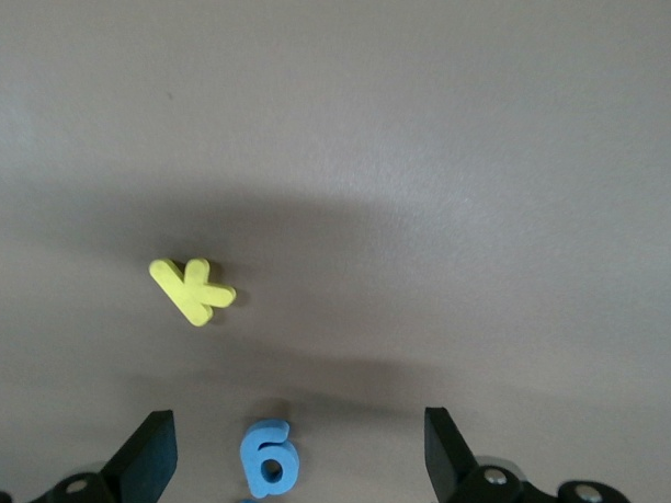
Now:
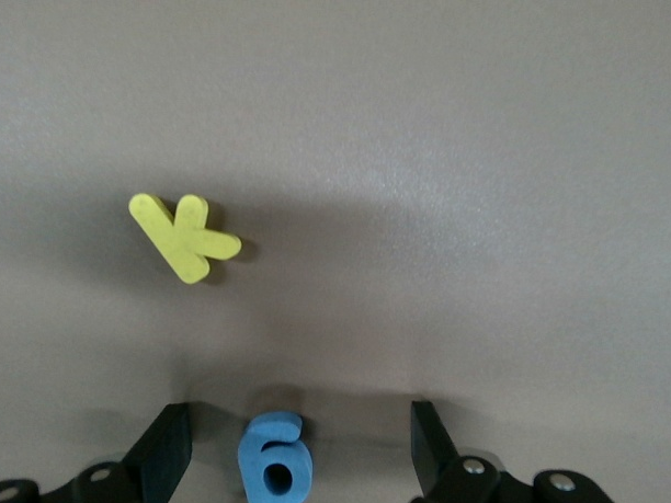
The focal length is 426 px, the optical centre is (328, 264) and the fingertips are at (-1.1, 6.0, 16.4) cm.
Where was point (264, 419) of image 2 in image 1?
[259, 426]
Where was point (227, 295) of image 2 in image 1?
[228, 331]
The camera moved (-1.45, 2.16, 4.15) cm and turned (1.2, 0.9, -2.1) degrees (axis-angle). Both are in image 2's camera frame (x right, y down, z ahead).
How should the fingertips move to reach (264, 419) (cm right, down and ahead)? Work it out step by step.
Match in image 1: (259, 426)
Lens distortion: small
With the camera's turn undone = (259, 426) rotated by (-1.2, -0.9, 2.1) degrees = (245, 434)
Shift in x = 245 − 264 = -19 px
Pixels from centre = 245 − 328 = -83 px
Depth = (focal length × move right − pixels from centre × move ahead) / shift = (426 × (-1.45) − (-83) × 4.15) / (-19) = (-617.7 − (-344.45)) / (-19) = -273.25 / (-19) = 14.4 cm
Right of the camera = (x − centre x) × depth / focal length = (264 − 328) × 14.4 / 426 = -2.2 cm
Down from the camera = (y − centre y) × depth / focal length = (419 − 264) × 14.4 / 426 = 5.2 cm
From the fingertips = (right, down, depth) − fingertips = (-2.2, 5.2, 14.4) − (-1.1, 6.0, 16.4) = (-1.1, -0.8, -2.0) cm
Between the fingers? yes
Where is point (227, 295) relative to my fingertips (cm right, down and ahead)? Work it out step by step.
Match in image 1: (228, 331)
Lens distortion: small
With the camera's turn undone = (228, 331) rotated by (-1.2, -0.9, 2.1) degrees = (218, 337)
Shift in y = 337 − 295 = 42 px
Pixels from centre = 337 − 264 = 73 px
Depth = (focal length × move down − pixels from centre × move ahead) / shift = (426 × 2.16 − 73 × 4.15) / 42 = (920.16 − 302.95) / 42 = 617.21 / 42 = 14.7 cm
Right of the camera = (x − centre x) × depth / focal length = (227 − 328) × 14.7 / 426 = -3.5 cm
Down from the camera = (y − centre y) × depth / focal length = (295 − 264) × 14.7 / 426 = 1.1 cm
From the fingertips = (right, down, depth) − fingertips = (-3.5, 1.1, 14.7) − (-1.1, 6.0, 16.4) = (-2.4, -4.9, -1.7) cm
Between the fingers? no
